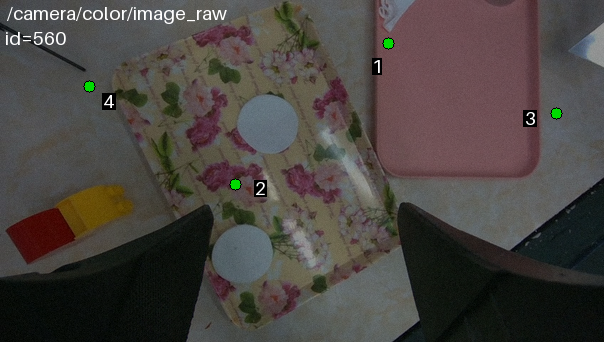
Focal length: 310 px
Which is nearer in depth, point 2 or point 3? point 2
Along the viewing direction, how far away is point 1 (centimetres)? 36.2
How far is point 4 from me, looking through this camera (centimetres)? 30.4
